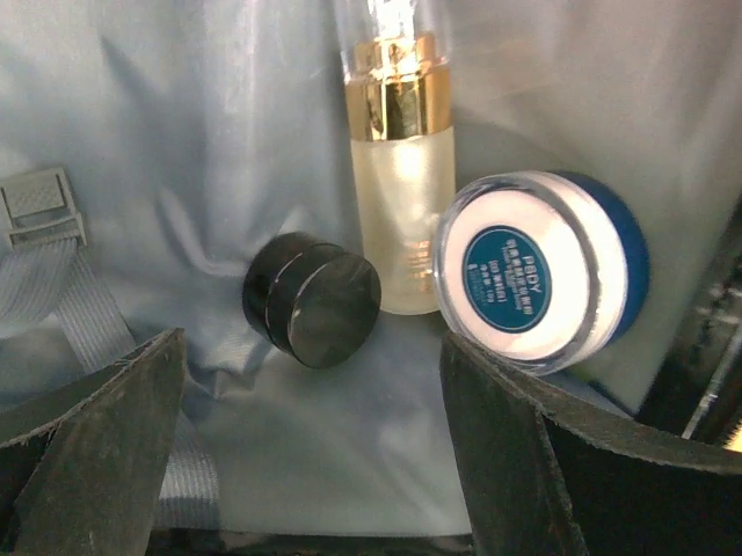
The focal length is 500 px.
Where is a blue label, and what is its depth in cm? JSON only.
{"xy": [538, 270], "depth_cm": 14.9}
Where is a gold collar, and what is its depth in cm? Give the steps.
Pixel: (402, 107)
Edge pixels: (346, 95), (450, 81)
Size in pixels = √((450 - 346)² + (95 - 81)²) = 105 px
Actual size ≈ 3.5 cm
Distance = focal length × actual size / size in pixels = 500 × 3.5 / 105 = 16.7 cm
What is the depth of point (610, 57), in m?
0.138
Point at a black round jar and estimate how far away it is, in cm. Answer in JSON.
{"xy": [313, 299], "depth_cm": 17.6}
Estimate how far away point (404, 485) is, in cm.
17.7
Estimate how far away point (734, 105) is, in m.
0.117
